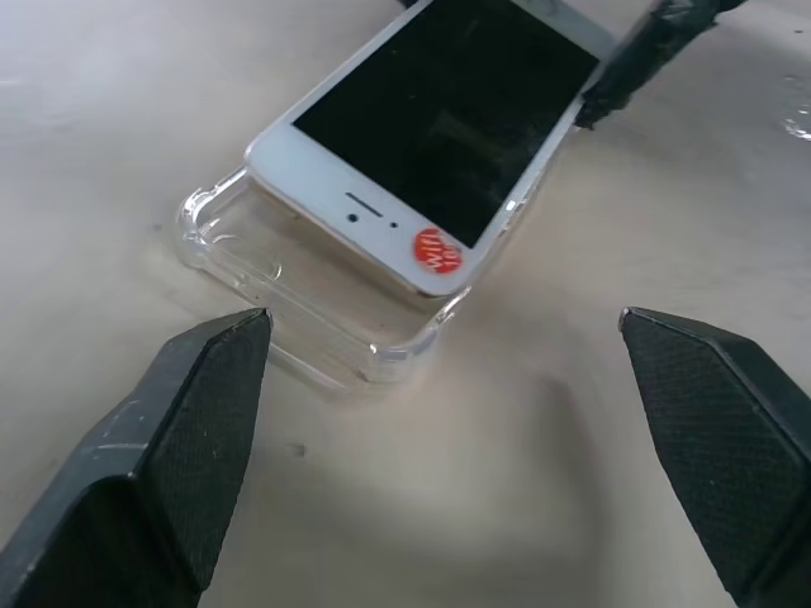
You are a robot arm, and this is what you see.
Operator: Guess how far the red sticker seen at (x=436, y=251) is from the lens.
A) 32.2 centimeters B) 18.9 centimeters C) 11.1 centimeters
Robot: C)
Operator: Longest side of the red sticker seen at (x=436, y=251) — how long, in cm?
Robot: 1.2 centimeters
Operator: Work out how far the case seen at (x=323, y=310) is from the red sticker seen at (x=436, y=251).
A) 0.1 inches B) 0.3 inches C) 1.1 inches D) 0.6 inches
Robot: C)
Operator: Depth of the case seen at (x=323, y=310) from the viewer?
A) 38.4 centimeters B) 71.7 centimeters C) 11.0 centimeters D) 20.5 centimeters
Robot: C)
